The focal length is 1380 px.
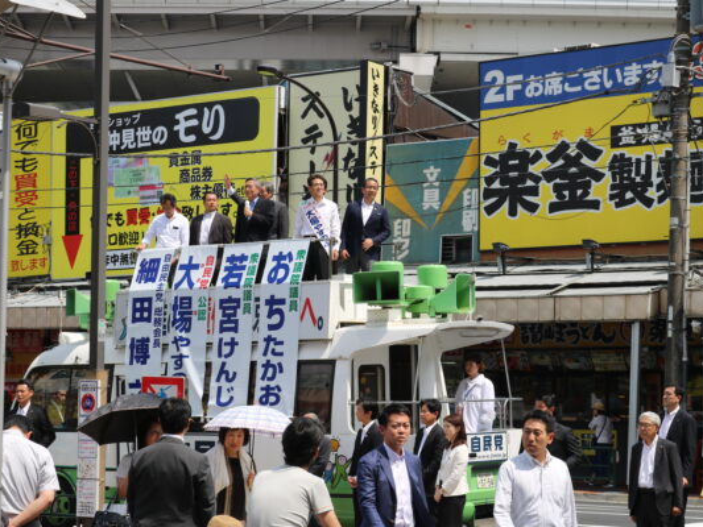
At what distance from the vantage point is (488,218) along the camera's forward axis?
30.9m

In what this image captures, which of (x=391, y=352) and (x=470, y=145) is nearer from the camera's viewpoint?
(x=391, y=352)

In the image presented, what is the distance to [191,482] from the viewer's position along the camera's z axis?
8.73 metres

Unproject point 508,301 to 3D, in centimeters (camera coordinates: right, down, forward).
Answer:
(306, 73, 2684)

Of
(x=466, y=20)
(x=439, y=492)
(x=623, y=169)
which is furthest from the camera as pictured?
(x=466, y=20)

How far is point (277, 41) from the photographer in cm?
4572

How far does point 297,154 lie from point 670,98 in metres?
15.5

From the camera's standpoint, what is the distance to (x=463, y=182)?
104 ft

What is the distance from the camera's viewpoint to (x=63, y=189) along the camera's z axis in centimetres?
3781

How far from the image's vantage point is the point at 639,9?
140 feet

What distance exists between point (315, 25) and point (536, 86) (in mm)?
15991

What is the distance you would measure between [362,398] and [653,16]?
3000cm

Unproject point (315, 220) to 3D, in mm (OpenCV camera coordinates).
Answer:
(-464, -559, 17959)

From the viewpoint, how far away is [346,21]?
45036 mm

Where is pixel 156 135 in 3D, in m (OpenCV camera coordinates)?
(-5.16, -3.40, 36.43)

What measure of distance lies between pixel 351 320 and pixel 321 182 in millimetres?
2113

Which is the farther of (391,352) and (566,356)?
(566,356)

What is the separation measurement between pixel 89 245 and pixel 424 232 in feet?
32.8

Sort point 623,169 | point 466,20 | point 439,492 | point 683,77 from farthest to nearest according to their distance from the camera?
point 466,20, point 623,169, point 683,77, point 439,492

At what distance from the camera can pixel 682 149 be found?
795 inches

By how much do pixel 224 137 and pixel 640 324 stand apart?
12996mm

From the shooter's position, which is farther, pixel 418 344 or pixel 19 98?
pixel 19 98

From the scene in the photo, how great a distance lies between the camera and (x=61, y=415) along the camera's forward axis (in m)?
18.7
